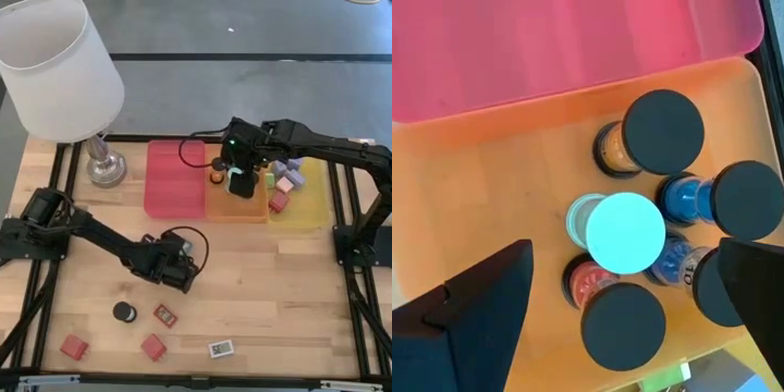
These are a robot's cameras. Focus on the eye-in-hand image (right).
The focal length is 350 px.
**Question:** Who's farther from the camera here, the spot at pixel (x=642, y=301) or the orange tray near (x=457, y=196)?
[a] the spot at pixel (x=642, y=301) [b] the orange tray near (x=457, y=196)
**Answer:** [b]

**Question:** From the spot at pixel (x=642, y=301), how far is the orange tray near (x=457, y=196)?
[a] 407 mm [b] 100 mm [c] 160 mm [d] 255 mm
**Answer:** [c]

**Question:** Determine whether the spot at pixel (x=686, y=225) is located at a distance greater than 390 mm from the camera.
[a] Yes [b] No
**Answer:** [b]

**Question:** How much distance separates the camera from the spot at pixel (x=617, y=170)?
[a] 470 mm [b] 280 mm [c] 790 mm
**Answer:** [b]

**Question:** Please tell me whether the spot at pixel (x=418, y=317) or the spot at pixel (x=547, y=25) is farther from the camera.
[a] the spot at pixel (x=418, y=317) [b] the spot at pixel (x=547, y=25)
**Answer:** [b]

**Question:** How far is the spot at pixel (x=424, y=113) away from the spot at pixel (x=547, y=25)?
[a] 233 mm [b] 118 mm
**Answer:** [b]

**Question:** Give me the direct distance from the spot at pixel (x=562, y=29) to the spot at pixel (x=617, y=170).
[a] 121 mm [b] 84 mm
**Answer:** [a]

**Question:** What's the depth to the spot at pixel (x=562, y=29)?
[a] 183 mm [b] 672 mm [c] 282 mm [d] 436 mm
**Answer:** [c]

